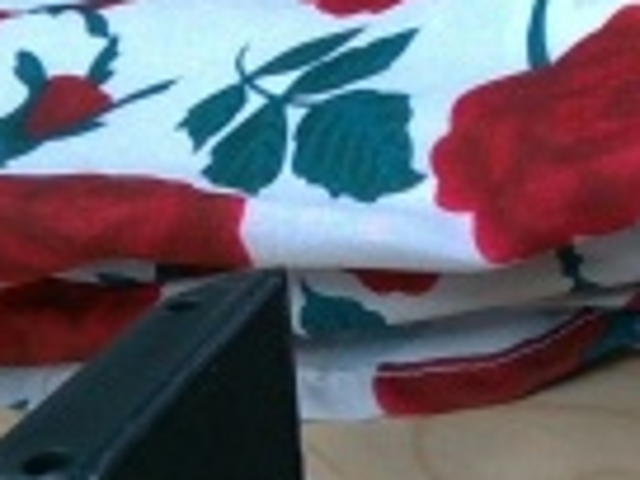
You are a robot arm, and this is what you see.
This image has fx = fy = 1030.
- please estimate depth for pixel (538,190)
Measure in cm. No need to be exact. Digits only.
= 11
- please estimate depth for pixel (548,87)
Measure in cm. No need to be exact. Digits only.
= 12
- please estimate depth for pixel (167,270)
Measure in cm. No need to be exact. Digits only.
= 12
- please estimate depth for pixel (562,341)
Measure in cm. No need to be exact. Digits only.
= 13
